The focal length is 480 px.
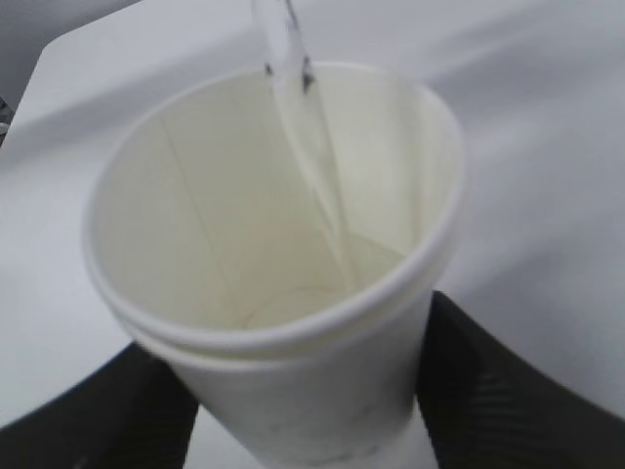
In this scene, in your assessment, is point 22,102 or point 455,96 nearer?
point 455,96

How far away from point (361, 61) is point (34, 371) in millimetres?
280

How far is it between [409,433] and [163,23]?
52.6 centimetres

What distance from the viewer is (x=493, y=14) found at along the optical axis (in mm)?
337

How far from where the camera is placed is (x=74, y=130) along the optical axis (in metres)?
0.422

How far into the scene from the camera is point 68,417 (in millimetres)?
70

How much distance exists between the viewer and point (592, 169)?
0.219 metres

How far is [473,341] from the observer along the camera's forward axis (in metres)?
0.088

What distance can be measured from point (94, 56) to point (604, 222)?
539 millimetres

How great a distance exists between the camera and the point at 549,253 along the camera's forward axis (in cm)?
19.6

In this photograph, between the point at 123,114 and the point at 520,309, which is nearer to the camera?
the point at 520,309

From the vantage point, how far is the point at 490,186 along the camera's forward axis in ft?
0.755

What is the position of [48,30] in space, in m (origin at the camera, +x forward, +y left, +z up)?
(0.654, 0.361, 0.252)

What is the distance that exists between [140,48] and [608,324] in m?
0.502

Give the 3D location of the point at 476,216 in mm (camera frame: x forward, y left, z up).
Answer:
(220, -74, 0)

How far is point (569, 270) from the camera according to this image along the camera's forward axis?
18.8 cm

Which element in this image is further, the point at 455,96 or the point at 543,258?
the point at 455,96

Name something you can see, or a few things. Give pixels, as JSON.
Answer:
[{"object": "stream", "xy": [312, 157]}, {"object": "cup", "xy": [284, 283]}]
